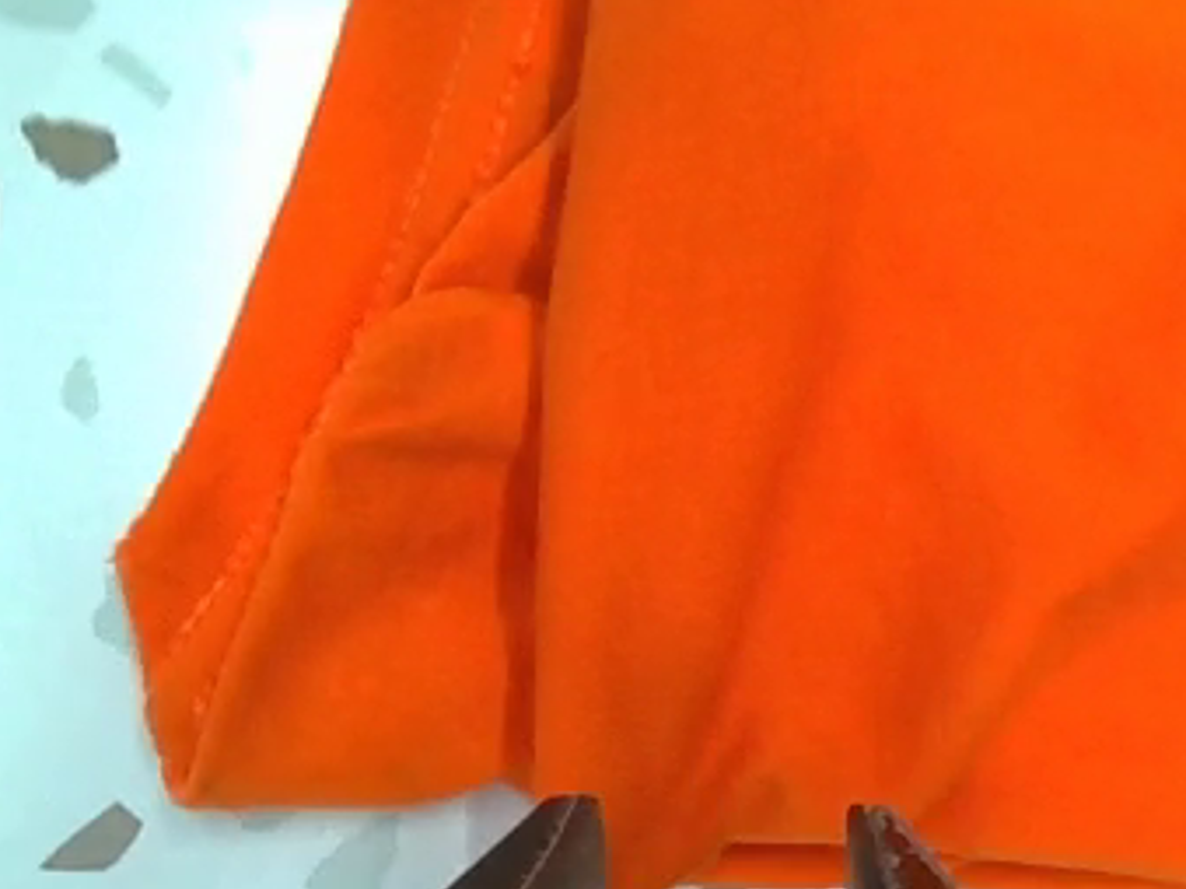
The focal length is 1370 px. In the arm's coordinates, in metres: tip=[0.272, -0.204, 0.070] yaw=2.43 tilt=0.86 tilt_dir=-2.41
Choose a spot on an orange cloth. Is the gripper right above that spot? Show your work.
Orange cloth: at (1033, 306)
Going straight down, the gripper lands at: (689, 790)
Error right in the picture ~ 0.044 m
Error up in the picture ~ 0.066 m
Picture right, in the arm's axes = (cos(yaw), sin(yaw)) = (cos(2.43), sin(2.43)) = (-0.757, 0.653)
Picture up, in the arm's axes = (-sin(yaw), cos(yaw)) = (-0.653, -0.757)
Move = error right * picture right + error up * picture up = 0.044 * (-0.757, 0.653) + 0.066 * (-0.653, -0.757) = (-0.076, -0.021) m
Target = tip + move = (0.272, -0.204) + (-0.076, -0.021) = (0.196, -0.225) m
Length of the move = sqrt((-0.076)**2 + (-0.021)**2) = 0.079 m
Lined up (within 0.02 m)? 0.079 >= 0.02, so no
